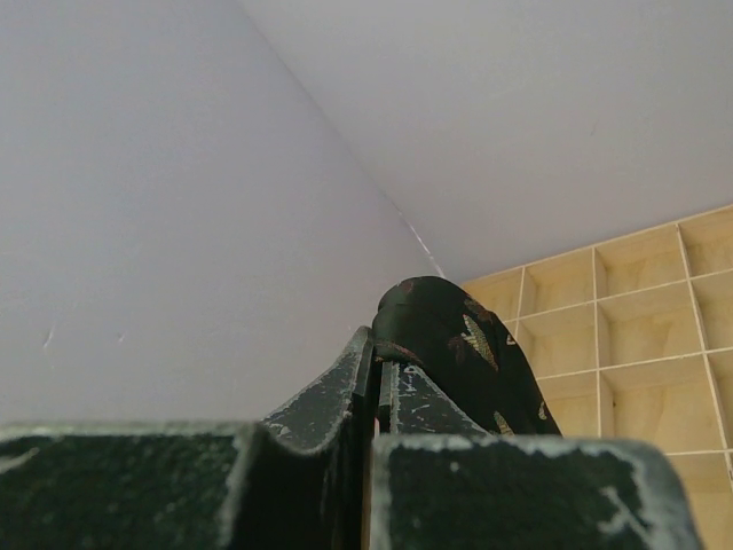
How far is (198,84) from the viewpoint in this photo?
1.843 feet

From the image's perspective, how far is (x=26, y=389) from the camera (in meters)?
0.375

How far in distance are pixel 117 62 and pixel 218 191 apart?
150 mm

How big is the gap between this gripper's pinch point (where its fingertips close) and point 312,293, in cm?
46.4

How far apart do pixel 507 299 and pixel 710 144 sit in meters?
0.329

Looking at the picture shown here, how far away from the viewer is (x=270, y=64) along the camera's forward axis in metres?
0.655

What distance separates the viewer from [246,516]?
0.107 feet

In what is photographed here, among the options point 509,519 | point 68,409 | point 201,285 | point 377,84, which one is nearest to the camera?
point 509,519

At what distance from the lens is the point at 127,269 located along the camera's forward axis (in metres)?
0.451

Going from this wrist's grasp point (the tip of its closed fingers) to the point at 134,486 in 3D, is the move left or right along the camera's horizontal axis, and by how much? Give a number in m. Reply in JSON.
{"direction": "left", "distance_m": 0.020}

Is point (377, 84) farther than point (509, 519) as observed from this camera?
Yes

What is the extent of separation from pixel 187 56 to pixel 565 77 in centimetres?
43.1

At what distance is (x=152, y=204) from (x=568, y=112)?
1.581ft

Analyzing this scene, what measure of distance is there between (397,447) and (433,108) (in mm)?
666

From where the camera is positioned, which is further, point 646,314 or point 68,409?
point 646,314

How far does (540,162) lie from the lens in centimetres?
64.8

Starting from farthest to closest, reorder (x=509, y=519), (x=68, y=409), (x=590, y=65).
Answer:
(x=590, y=65), (x=68, y=409), (x=509, y=519)

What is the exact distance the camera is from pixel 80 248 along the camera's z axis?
428mm

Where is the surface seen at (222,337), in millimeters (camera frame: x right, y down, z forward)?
(-142, 62, 503)

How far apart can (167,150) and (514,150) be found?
1.390 feet

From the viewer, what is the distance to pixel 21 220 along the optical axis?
40.1cm

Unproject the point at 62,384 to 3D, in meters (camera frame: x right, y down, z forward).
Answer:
(-0.231, 0.083, 0.392)

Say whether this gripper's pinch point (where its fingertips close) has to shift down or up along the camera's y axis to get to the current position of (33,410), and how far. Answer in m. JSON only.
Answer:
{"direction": "down", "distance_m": 0.080}

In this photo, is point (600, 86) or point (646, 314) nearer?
point (600, 86)

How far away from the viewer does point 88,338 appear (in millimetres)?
414

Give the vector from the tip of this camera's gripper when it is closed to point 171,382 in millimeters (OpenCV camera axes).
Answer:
(-179, 77, 304)

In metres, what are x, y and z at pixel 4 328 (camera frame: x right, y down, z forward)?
(-0.262, 0.039, 0.375)
